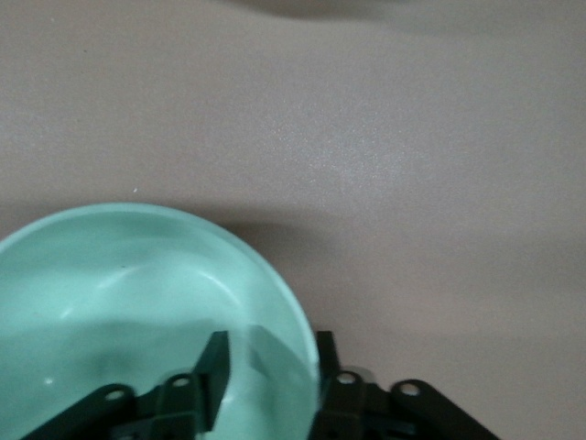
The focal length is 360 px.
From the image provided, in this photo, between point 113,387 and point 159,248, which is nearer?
point 113,387

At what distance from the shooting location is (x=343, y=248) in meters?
0.171

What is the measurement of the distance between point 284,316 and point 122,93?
12.2cm

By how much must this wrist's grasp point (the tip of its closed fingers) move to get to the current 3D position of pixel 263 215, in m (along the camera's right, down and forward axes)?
(-0.004, -0.062, 0.003)

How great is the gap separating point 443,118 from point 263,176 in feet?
0.299

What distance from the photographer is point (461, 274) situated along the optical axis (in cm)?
17.6

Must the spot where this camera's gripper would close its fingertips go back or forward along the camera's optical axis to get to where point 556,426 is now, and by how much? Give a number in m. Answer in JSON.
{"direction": "forward", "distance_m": 0.021}

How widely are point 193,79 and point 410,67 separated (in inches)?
4.00

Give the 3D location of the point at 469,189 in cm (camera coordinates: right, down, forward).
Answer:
(8.5, -1.6, 17.3)

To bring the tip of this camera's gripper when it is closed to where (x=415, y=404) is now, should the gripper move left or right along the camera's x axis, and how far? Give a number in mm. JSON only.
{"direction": "right", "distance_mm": 45}

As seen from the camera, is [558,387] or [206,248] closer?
[206,248]

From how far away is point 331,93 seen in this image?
0.166m

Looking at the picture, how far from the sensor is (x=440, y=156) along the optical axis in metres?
0.171

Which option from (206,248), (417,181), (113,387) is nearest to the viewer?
(113,387)

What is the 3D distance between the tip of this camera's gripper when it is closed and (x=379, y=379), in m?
0.058

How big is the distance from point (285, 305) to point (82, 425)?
2.86 inches

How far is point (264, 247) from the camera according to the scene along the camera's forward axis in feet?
0.554

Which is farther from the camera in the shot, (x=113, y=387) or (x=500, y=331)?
(x=500, y=331)

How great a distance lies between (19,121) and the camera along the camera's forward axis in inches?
6.16

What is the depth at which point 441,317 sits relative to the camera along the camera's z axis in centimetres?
17.6

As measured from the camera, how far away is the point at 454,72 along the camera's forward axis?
169 millimetres

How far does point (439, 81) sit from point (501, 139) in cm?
4.2

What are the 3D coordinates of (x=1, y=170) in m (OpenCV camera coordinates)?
(-0.132, -0.023, 0.157)

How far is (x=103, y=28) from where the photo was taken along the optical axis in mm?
156

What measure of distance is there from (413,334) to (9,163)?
8.07 inches

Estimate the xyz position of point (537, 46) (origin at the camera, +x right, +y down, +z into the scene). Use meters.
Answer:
(0.118, -0.085, 0.171)

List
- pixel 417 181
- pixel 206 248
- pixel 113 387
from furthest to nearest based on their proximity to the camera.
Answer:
pixel 417 181 > pixel 206 248 > pixel 113 387
